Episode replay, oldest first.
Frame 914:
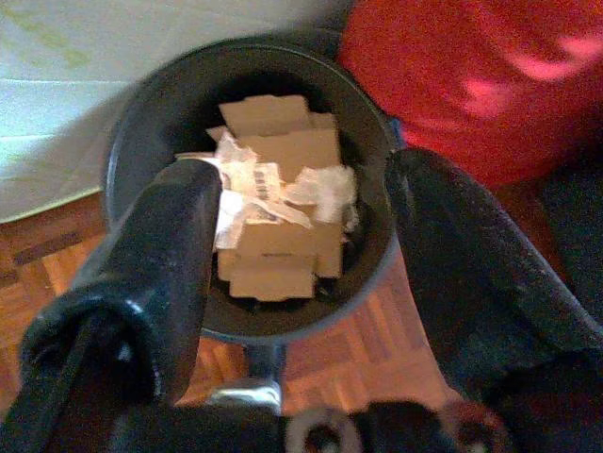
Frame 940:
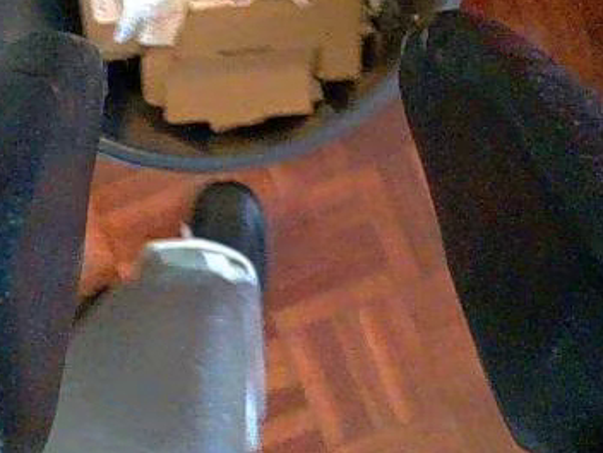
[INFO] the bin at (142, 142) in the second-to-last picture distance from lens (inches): 15
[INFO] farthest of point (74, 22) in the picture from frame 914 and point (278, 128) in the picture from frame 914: point (278, 128) in the picture from frame 914
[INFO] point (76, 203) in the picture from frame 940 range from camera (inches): 3
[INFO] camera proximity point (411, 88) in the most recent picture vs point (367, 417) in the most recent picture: point (411, 88) in the most recent picture
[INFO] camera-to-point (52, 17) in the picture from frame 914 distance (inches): 10
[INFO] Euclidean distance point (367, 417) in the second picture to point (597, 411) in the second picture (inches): 25
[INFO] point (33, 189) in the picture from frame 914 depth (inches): 20
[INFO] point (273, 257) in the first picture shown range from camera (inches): 18
